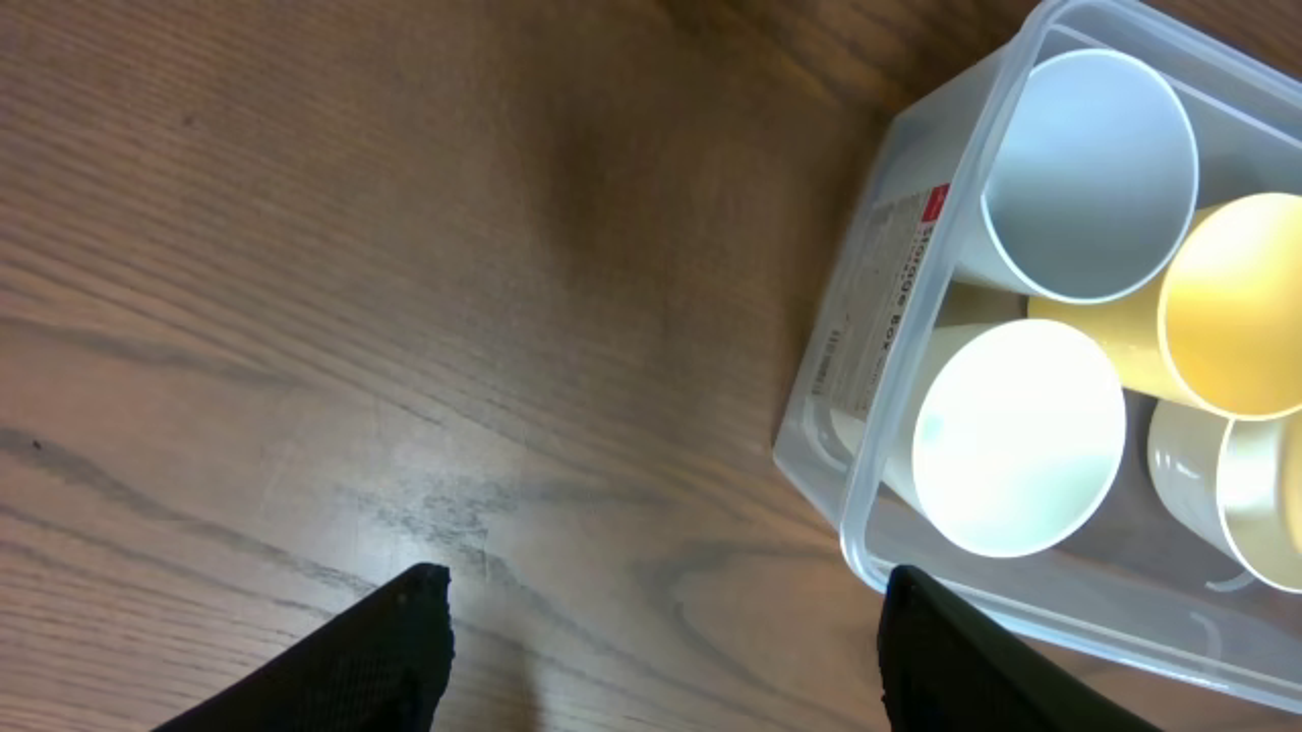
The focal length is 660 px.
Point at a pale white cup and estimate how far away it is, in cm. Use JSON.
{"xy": [1010, 438], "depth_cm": 21.3}
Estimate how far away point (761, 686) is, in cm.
30.1
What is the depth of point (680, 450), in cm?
28.1
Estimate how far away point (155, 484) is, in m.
0.246
